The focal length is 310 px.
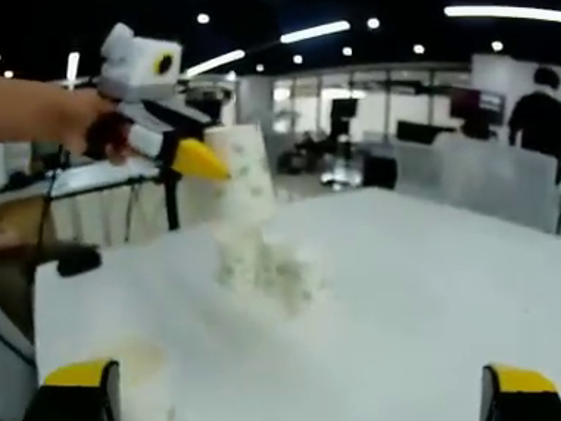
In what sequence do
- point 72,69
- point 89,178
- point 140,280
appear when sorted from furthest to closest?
1. point 72,69
2. point 89,178
3. point 140,280

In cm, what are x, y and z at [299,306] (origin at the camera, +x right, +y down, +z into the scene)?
(2.4, 12.5, 39.1)

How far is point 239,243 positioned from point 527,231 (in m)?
0.88

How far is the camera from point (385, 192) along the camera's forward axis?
119.8 cm

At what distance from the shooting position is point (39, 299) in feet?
1.28

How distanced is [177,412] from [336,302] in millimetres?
272

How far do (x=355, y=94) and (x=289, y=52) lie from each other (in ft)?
4.90

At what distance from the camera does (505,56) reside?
3452 millimetres

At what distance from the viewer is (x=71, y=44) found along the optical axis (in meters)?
3.54

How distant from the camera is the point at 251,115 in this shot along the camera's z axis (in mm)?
5664

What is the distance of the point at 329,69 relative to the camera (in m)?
5.33

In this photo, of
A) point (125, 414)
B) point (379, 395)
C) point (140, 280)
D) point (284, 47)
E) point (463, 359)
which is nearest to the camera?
point (125, 414)

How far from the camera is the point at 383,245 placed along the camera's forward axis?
0.65 metres

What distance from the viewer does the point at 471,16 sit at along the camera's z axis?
3.12 metres

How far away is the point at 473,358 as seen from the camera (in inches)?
11.37

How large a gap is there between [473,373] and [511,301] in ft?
0.71

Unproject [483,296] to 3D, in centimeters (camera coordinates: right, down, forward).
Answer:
(33.5, 13.8, 42.2)

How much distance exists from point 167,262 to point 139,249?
0.338ft

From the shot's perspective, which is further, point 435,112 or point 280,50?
point 280,50

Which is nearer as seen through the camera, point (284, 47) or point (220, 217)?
point (220, 217)

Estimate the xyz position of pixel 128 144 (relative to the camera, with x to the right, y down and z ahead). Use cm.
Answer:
(-14.9, -6.6, 27.8)

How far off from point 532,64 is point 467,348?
16.863ft

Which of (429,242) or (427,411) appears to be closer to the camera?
(427,411)
